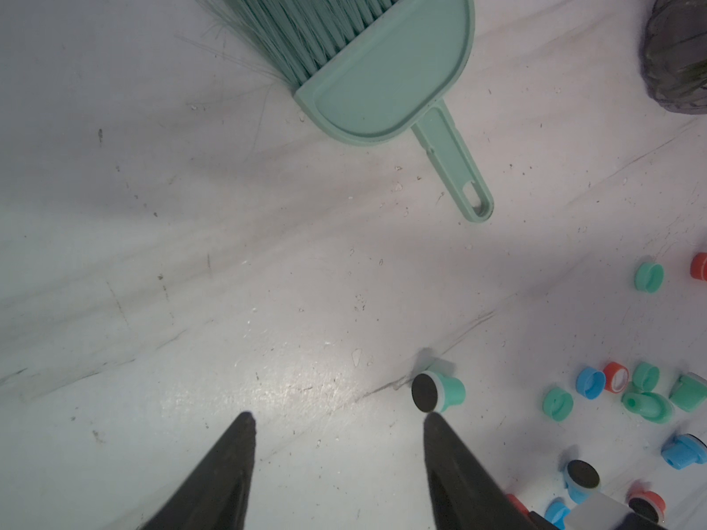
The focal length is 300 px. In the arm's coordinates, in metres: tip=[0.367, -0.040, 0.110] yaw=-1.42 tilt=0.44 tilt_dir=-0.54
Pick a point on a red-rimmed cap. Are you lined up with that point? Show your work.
Red-rimmed cap: pixel (617, 374)
Spot straight below the gripper: (300, 328)
Offset right in the picture ~ 0.294 m
Offset up in the picture ~ -0.073 m
Picture right, in the arm's axes = (cos(yaw), sin(yaw)) = (cos(-1.42), sin(-1.42)) = (0.150, -0.989)
Picture up, in the arm's axes = (-sin(yaw), cos(yaw)) = (0.989, 0.150)
Move = offset right * picture right + offset up * picture up = 0.294 * (0.150, -0.989) + (-0.073) * (0.989, 0.150) = (-0.028, -0.302) m
Target = tip + move = (0.367, -0.040) + (-0.028, -0.302) = (0.339, -0.342) m
Distance to move = sqrt((-0.028)**2 + (-0.302)**2) = 0.303 m
Lined up (within 0.02 m)? 0.303 >= 0.02, so no
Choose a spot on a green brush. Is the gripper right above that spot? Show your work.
Green brush: pixel (369, 59)
Spot straight below the gripper: (300, 328)
Offset right in the picture ~ 0.040 m
Offset up in the picture ~ 0.144 m
Picture right, in the arm's axes = (cos(yaw), sin(yaw)) = (cos(-1.42), sin(-1.42)) = (0.150, -0.989)
Picture up, in the arm's axes = (-sin(yaw), cos(yaw)) = (0.989, 0.150)
Move = offset right * picture right + offset up * picture up = 0.040 * (0.150, -0.989) + 0.144 * (0.989, 0.150) = (0.148, -0.018) m
Target = tip + move = (0.367, -0.040) + (0.148, -0.018) = (0.515, -0.058) m
Distance to move = sqrt(0.148**2 + (-0.018)**2) = 0.149 m
Lined up (within 0.02 m)? 0.149 >= 0.02, so no
